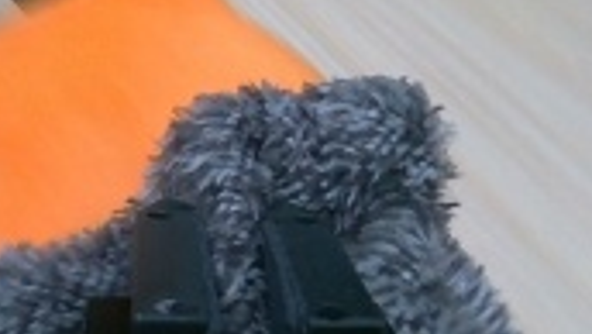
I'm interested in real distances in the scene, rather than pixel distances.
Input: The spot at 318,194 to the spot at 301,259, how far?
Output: The direct distance between the spot at 318,194 and the spot at 301,259 works out to 16 millimetres.
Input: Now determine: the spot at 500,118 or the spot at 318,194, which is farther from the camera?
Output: Ranking the spot at 500,118 and the spot at 318,194 by depth, the farther comes out as the spot at 500,118.
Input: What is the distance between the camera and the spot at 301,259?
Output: The camera is separated from the spot at 301,259 by 83 millimetres.
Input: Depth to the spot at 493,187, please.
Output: The depth of the spot at 493,187 is 288 millimetres.
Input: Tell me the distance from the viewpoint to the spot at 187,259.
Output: The camera sees the spot at 187,259 at a depth of 80 millimetres.
